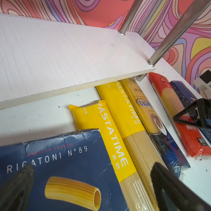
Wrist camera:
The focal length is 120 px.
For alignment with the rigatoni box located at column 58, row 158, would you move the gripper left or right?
The rigatoni box located at column 58, row 158? left.
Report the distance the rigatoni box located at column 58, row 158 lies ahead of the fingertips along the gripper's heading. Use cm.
I'd say 3.4 centimeters.
